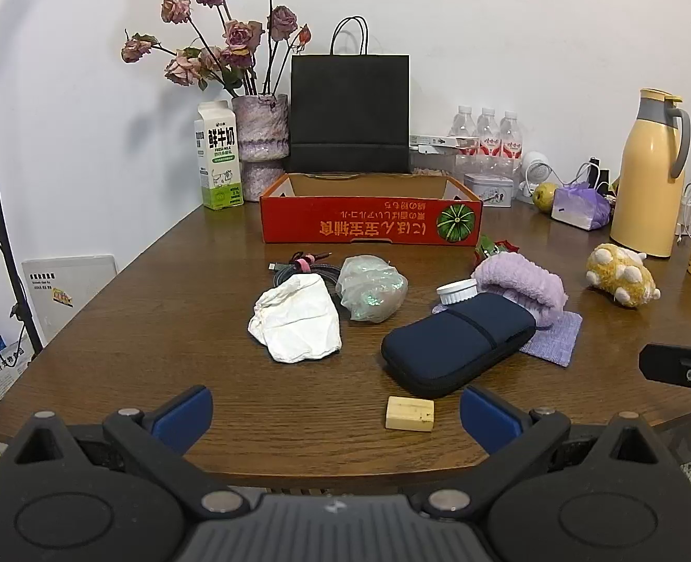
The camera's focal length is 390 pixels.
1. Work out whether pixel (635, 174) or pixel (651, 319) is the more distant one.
pixel (635, 174)
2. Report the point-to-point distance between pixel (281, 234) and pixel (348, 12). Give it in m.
0.612 m
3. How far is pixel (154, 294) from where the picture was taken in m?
0.429 m
